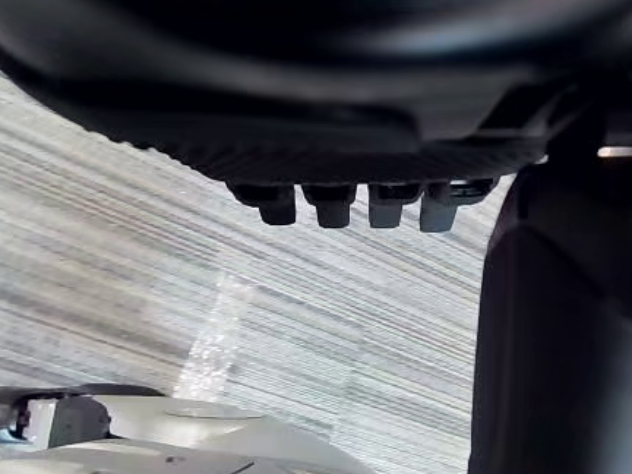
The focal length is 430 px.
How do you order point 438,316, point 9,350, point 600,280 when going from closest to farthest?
point 600,280
point 9,350
point 438,316

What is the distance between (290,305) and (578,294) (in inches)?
21.62

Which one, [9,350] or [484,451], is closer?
[484,451]

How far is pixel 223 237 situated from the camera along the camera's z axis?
57.0 centimetres

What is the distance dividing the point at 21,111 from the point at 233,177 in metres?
0.567

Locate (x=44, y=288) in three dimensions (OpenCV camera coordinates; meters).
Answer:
(-0.298, 0.059, 0.511)

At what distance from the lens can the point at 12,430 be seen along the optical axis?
1.411ft

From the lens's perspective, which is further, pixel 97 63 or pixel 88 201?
pixel 88 201

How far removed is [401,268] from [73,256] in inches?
16.39

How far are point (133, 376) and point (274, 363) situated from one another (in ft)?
0.530

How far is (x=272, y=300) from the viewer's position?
0.575 m

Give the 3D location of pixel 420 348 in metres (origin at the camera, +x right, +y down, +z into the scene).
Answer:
(0.154, 0.167, 0.625)

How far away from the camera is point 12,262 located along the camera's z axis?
0.508 m

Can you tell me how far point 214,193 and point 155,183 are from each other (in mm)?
68

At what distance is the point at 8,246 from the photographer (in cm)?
51.0

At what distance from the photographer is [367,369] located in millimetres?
596

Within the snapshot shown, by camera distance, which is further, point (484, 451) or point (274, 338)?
point (274, 338)

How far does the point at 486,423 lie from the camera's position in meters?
0.054

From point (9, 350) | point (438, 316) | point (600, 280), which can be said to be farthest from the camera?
point (438, 316)

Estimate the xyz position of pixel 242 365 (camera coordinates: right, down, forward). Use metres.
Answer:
(-0.093, 0.162, 0.550)

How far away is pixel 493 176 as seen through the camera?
0.225ft

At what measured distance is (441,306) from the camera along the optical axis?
64.7cm

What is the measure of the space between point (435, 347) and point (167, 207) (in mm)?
418
